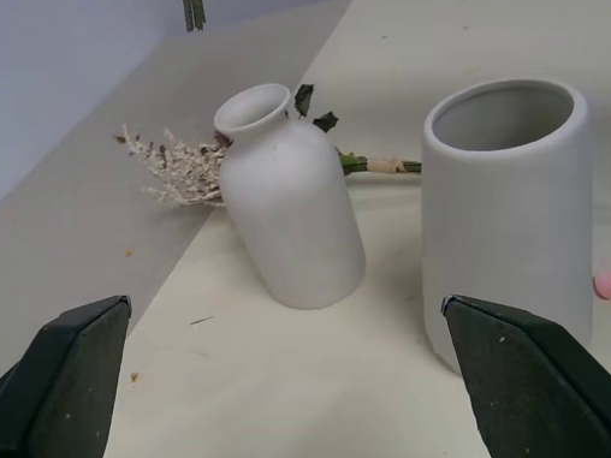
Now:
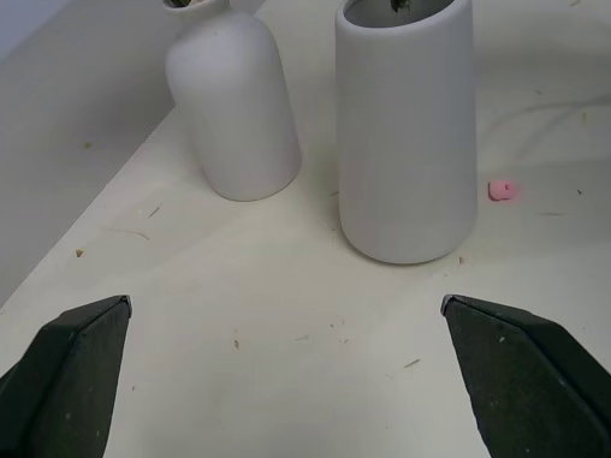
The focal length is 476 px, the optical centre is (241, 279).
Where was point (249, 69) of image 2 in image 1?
[310, 180]
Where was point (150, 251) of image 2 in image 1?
[210, 369]
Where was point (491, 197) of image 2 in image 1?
[599, 295]
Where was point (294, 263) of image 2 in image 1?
[373, 382]
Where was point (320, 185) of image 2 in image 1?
[390, 288]
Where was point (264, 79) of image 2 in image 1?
[325, 188]
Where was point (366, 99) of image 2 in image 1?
[462, 219]
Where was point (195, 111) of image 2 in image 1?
[254, 226]
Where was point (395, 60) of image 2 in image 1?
[497, 179]
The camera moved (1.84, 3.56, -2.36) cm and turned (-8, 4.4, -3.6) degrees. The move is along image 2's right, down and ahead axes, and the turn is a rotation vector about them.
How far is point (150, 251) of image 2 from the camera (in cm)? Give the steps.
Same point in image 1: (210, 369)
Lens distortion: small
Without the rotation = (210, 369) rotated by (8, -4.4, 3.6) degrees = (170, 299)
Parallax in y = 299 - 251 = 48 px
Pixels from centre = 299 - 279 = 20 px
Depth = (focal length · move down - pixels from centre · move ahead) / parallax = (476 · 3.56 - 20 · (-2.36)) / 48 = (1694.56 - (-47.2)) / 48 = 1741.76 / 48 = 36.3 cm
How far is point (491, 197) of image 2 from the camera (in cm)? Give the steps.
Same point in image 1: (599, 295)
Lens distortion: too large to triangulate
Estimated depth ≈ 29.8 cm
